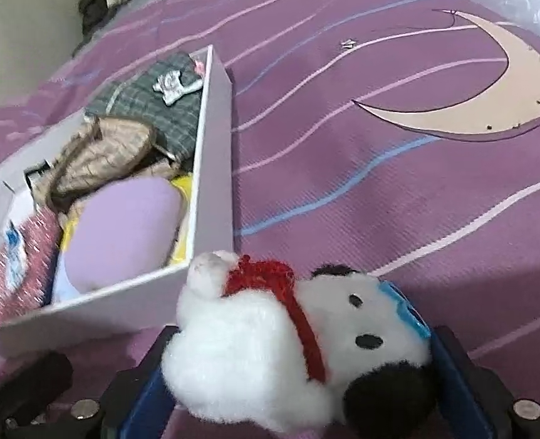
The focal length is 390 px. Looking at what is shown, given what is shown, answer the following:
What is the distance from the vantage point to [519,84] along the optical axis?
0.144m

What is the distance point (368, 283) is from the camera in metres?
0.108

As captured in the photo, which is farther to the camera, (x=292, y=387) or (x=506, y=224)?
(x=506, y=224)

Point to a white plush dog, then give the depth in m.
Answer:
[297,354], 0.086 m

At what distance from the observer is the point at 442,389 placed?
87mm

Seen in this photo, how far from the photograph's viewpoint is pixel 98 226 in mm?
174

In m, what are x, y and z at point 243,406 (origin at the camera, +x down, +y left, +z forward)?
(0.043, 0.007, 0.081)

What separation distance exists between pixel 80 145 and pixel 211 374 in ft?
0.622

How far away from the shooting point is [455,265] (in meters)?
0.114

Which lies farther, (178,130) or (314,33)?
(314,33)

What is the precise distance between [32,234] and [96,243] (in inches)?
3.55

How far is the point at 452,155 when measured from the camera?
140 mm

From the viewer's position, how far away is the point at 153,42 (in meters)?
0.318

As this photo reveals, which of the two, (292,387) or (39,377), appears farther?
(39,377)

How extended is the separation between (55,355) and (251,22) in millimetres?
270

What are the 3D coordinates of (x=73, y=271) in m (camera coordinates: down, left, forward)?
(0.025, 0.098, 0.172)

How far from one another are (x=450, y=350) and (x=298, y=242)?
3.39 inches

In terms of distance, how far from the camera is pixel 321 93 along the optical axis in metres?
0.200
